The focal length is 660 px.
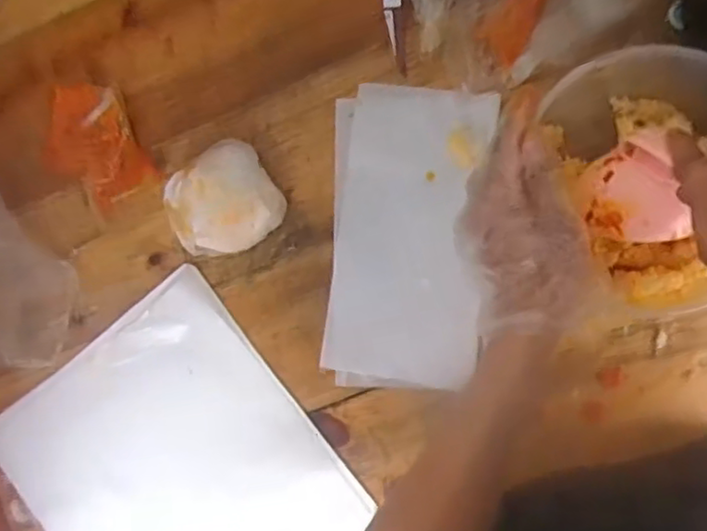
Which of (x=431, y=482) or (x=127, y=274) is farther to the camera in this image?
(x=127, y=274)

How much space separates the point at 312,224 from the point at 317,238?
0.042 feet

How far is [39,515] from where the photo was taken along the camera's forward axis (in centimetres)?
58.1

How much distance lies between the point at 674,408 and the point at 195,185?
0.429 metres

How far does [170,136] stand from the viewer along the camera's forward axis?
59.4 cm

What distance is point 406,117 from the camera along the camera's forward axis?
1.834 ft

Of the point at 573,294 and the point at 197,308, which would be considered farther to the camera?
the point at 197,308

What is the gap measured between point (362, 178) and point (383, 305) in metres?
0.111

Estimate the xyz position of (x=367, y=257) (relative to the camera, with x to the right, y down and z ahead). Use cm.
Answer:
(1.2, -0.7, 57.1)

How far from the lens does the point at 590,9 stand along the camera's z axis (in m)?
0.536

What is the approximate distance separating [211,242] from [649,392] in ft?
1.255

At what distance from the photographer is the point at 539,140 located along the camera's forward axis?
43.2 centimetres

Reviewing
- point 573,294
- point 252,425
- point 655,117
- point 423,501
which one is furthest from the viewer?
point 252,425

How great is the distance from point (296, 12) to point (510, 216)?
0.304 metres

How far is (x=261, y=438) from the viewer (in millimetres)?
576

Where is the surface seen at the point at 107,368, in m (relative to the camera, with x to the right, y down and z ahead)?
(-0.214, 0.090, 0.575)

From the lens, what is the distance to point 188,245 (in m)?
0.567

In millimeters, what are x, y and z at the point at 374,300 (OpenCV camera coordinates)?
(18, 30, 569)

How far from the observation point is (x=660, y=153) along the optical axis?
437 millimetres

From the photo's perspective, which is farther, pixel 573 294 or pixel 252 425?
pixel 252 425

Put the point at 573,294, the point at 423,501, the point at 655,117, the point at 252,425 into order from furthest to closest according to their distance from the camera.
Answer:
the point at 252,425, the point at 655,117, the point at 573,294, the point at 423,501

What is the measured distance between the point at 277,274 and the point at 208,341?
8.4 cm

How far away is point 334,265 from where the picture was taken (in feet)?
1.887
